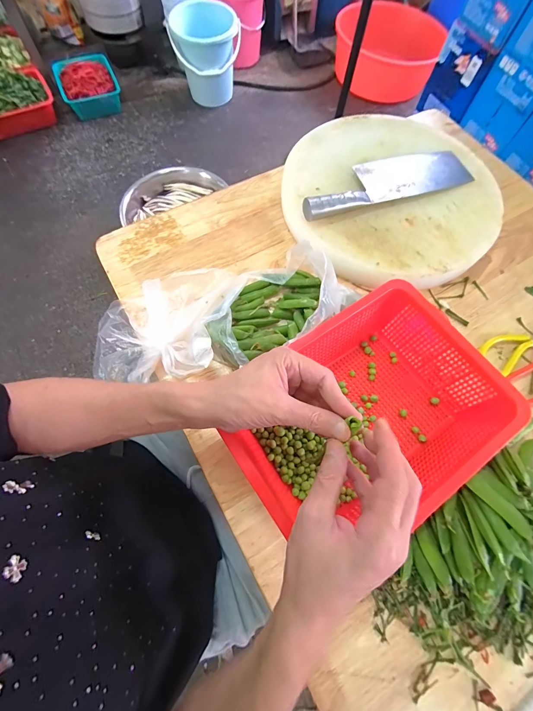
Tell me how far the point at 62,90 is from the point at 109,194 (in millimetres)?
808

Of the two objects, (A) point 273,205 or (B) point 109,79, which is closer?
(A) point 273,205

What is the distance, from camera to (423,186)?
0.51 m

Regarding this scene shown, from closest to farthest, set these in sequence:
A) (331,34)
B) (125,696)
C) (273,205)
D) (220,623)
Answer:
1. (125,696)
2. (220,623)
3. (273,205)
4. (331,34)

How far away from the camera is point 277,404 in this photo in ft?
0.83

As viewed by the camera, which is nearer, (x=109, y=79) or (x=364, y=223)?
(x=364, y=223)

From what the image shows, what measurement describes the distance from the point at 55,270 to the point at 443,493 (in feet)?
5.30

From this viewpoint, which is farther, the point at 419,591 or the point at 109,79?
the point at 109,79

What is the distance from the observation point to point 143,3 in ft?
5.75

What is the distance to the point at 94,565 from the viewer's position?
0.26m

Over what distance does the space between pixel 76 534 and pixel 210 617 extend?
28.4 centimetres

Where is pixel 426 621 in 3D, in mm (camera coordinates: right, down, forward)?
(174, 290, 324)

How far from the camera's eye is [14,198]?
1.48 metres

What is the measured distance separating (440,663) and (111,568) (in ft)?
1.16

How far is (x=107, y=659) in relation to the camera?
22.2 centimetres

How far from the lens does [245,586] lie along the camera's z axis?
1.531ft

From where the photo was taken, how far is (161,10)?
1.82 meters

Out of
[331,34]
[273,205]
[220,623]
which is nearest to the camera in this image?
[220,623]

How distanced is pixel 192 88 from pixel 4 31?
3.705 ft

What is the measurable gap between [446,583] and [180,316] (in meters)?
0.44

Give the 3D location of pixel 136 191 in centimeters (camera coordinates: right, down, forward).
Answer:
(-59.4, -74.9, 135.8)

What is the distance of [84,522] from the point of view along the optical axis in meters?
0.29

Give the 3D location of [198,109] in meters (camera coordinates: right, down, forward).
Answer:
(-0.408, -1.485, 1.799)
